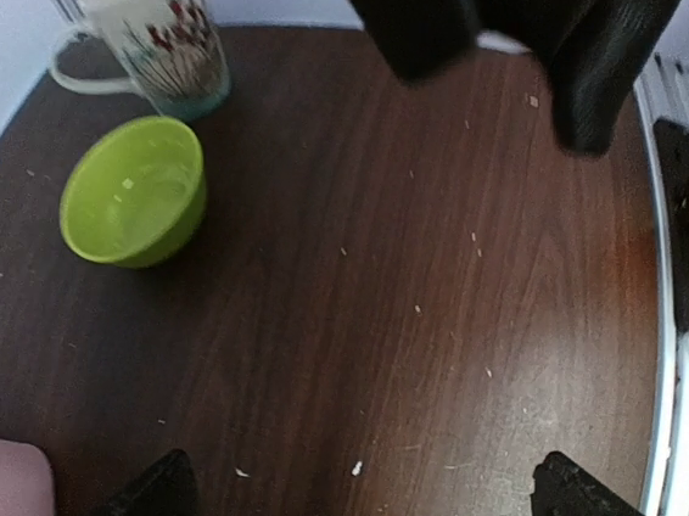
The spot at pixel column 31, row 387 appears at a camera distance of 24.8 centimetres.
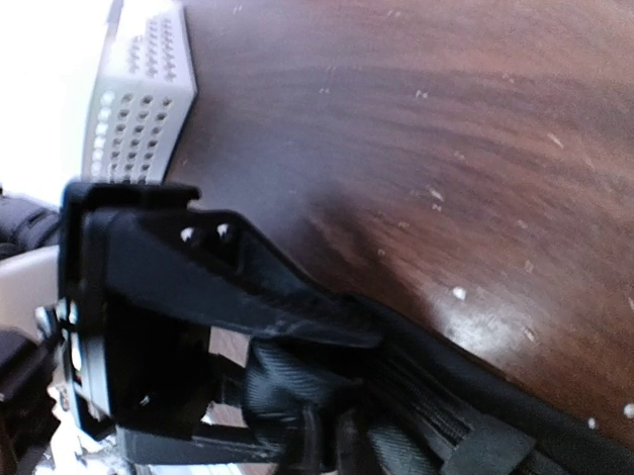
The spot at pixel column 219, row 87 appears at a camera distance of 20.6 centimetres.
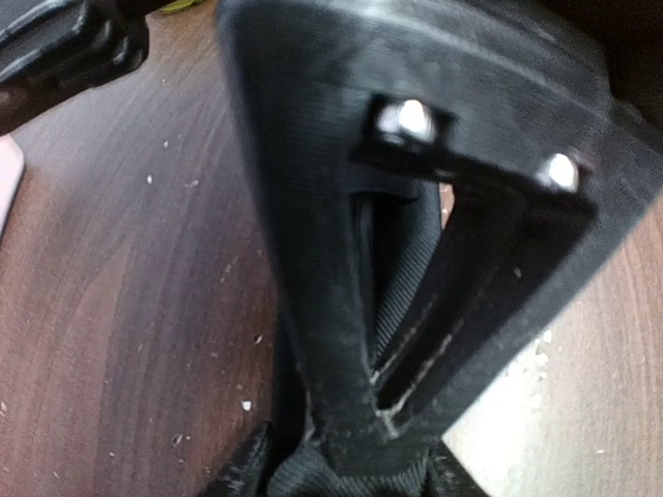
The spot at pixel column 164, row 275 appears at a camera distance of 12.1 centimetres.
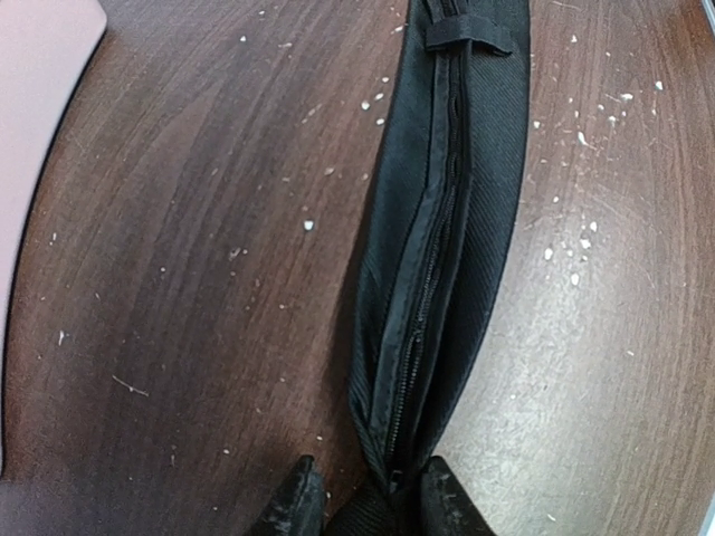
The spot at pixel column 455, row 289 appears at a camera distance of 11.6 centimetres.
